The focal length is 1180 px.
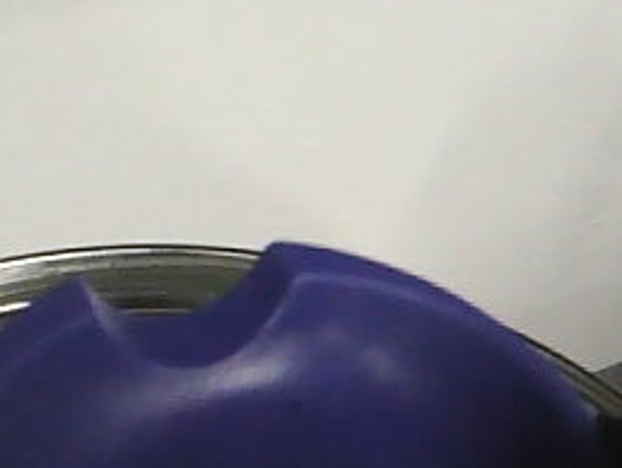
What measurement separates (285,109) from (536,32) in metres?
0.11

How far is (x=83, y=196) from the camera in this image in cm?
37.4

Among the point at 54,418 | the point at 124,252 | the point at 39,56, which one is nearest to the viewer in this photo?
the point at 54,418

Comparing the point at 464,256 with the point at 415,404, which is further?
the point at 464,256

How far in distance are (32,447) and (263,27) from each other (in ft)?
0.96

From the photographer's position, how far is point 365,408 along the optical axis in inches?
4.36

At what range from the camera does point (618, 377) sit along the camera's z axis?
0.55m

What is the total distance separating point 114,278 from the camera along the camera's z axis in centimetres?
18.8

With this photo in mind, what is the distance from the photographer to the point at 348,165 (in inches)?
16.76

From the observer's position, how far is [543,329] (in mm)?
527

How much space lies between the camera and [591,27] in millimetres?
456

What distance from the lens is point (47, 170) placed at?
1.192 ft

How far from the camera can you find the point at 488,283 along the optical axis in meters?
0.49

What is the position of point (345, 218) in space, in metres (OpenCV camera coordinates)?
(0.013, -0.006, 0.436)

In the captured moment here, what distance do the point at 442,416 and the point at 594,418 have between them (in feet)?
0.05

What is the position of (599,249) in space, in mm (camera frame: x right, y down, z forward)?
(126, 7, 521)

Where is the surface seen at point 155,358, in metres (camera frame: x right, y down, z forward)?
(-0.014, 0.011, 0.109)

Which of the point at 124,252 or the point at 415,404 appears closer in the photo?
the point at 415,404

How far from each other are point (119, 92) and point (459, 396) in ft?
0.88

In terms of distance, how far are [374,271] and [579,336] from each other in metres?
0.44

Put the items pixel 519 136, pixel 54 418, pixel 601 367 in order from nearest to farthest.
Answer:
pixel 54 418 → pixel 519 136 → pixel 601 367

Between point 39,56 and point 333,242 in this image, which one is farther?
point 333,242
